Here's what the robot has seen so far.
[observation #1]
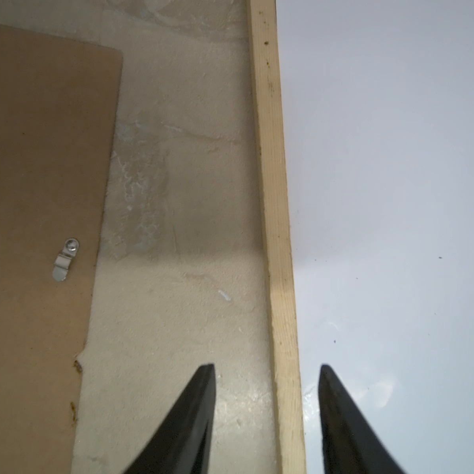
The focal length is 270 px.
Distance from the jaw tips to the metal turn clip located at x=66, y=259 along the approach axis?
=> 7.0 cm
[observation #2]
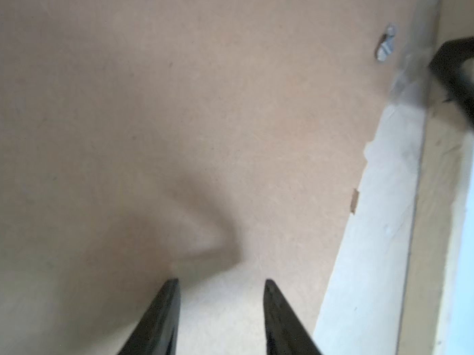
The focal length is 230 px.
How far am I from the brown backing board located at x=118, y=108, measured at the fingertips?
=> 8.0 cm
